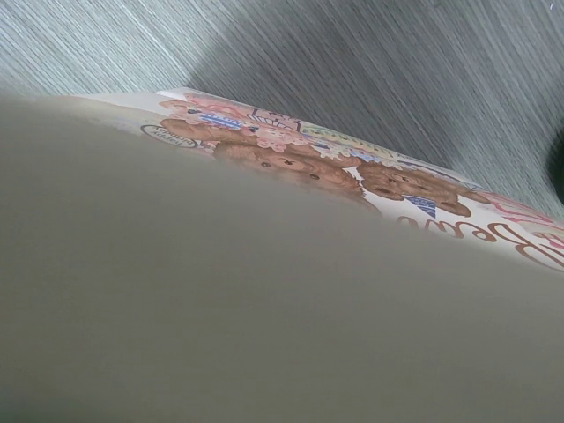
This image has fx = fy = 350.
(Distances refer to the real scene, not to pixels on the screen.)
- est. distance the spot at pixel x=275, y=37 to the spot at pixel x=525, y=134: 8 inches.
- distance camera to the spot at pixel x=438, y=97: 10 inches.
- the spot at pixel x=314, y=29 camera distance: 9 inches.
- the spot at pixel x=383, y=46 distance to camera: 9 inches.
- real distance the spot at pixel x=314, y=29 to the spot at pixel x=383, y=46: 2 inches.
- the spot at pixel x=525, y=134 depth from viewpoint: 10 inches.
